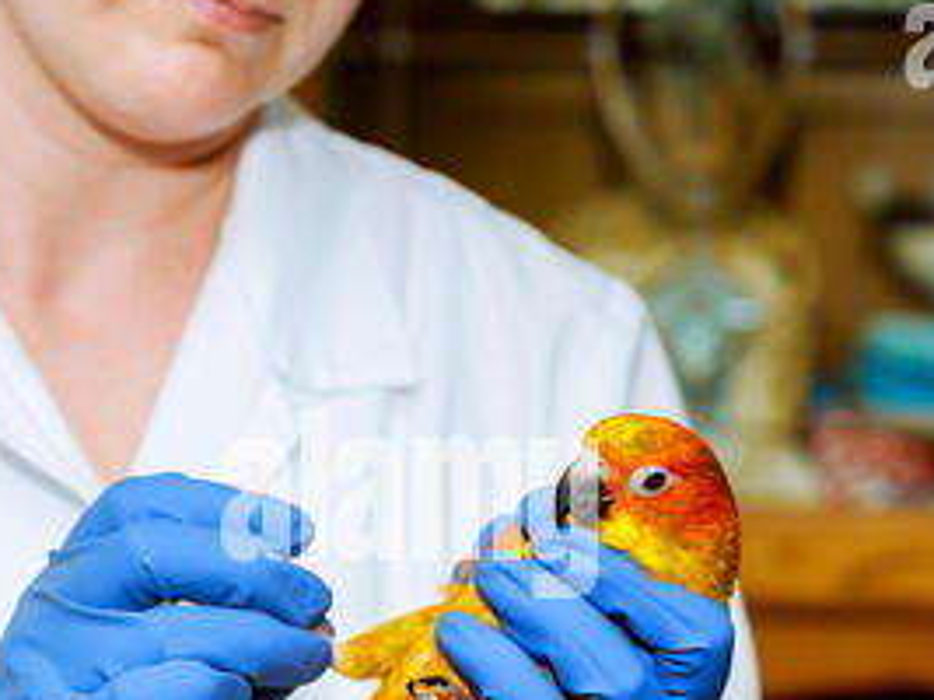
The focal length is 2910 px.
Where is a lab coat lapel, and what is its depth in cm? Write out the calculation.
Pixel: (281, 323)
Opposite edges: (239, 484), (327, 134)
Size in the image = sqrt((327 - 239)^2 + (484 - 134)^2) = 361 px
Actual size ≈ 12.8 cm
Depth = focal length * actual size / size in the image = 2910 * 12.8 / 361 = 103.2 cm
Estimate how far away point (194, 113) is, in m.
1.002
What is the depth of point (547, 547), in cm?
87.5
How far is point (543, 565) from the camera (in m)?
0.876
